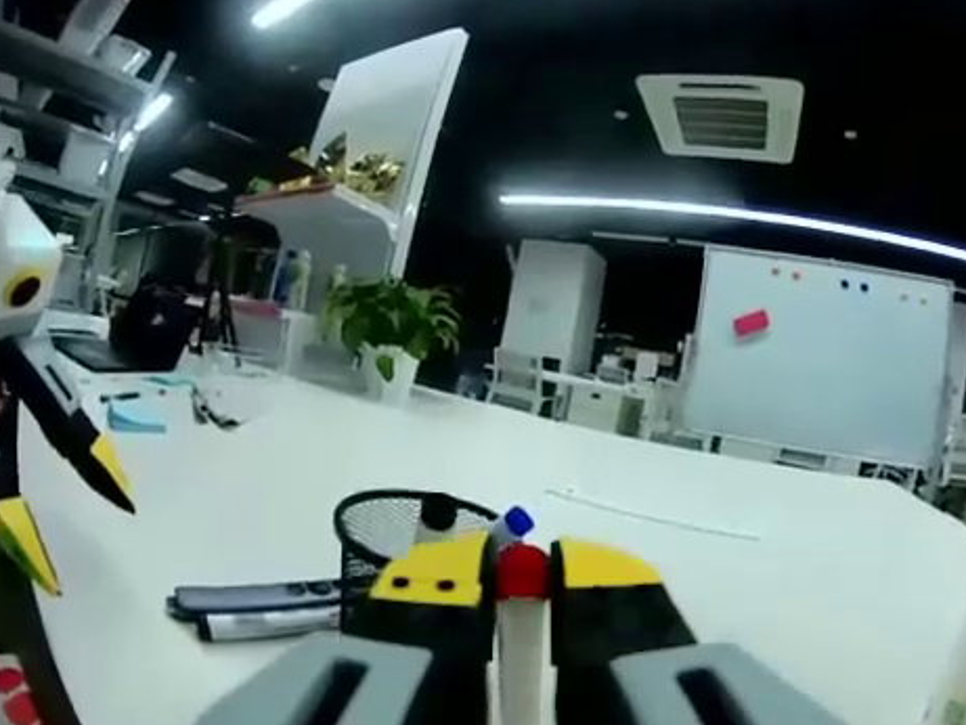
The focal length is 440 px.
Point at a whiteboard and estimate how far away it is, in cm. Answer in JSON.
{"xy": [841, 376], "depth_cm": 107.8}
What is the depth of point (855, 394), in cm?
104.6
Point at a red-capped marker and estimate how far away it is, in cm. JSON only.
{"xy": [520, 612], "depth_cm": 9.9}
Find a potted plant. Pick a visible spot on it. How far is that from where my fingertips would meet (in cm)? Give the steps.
Where the fingertips would meet: pixel (565, 507), depth: about 12.8 cm
Potted plant: pixel (390, 323), depth: about 99.3 cm
Ahead = object depth - fingertip depth = 99.3 - 12.8 = 86.5 cm
Right of the fingertips: about -33.3 cm
Down from the fingertips: about -6.5 cm
Total distance = sqrt(ahead^2 + right^2 + down^2) = sqrt(86.5^2 + (-33.3)^2 + (-6.5)^2) = 92.9 cm
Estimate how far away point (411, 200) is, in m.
1.413
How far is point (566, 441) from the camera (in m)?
0.979
